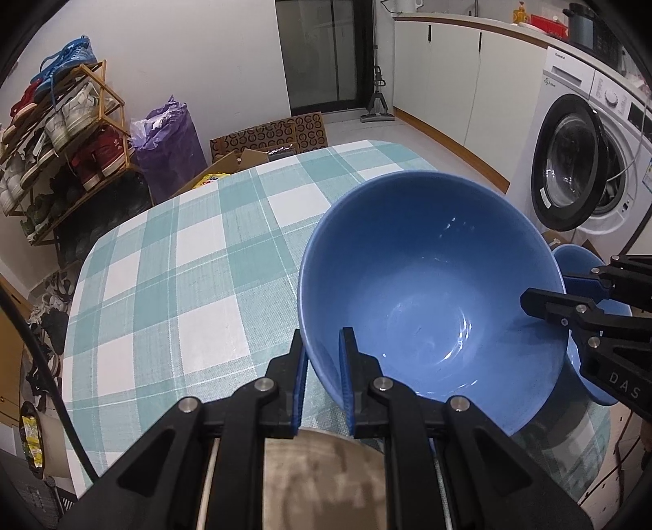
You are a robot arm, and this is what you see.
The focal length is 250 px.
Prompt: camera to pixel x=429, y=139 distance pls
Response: 55.9 in

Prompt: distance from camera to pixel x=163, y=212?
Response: 14.7 in

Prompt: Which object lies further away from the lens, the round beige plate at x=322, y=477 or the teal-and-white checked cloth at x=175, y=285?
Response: the teal-and-white checked cloth

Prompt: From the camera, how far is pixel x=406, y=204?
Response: 6.6 in

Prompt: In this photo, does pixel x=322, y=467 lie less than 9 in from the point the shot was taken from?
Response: yes

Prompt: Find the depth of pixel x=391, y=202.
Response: 6.4 in

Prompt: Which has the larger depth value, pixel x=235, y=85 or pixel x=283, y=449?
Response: pixel x=235, y=85

